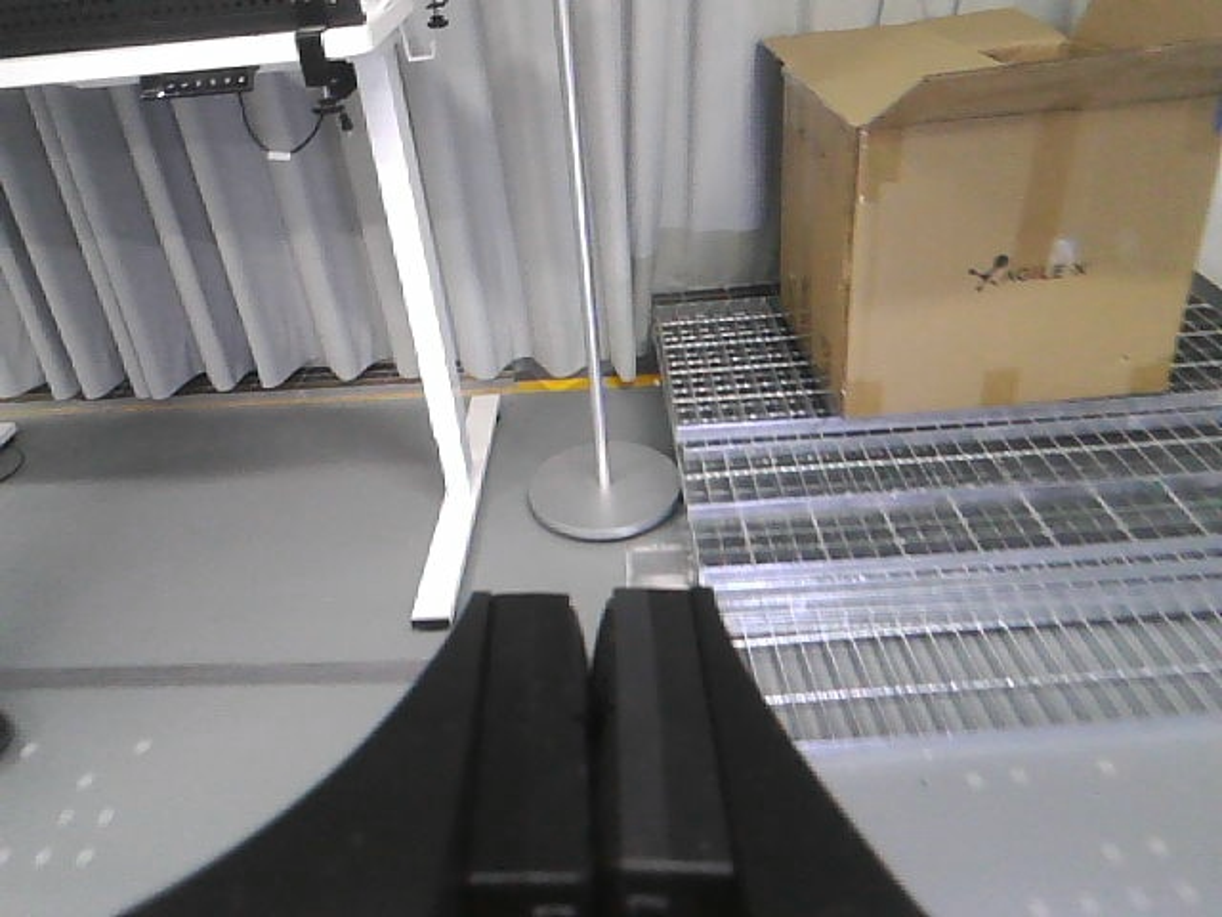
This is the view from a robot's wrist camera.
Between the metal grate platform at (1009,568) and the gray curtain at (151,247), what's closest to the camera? The metal grate platform
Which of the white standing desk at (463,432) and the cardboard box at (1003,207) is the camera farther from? The white standing desk
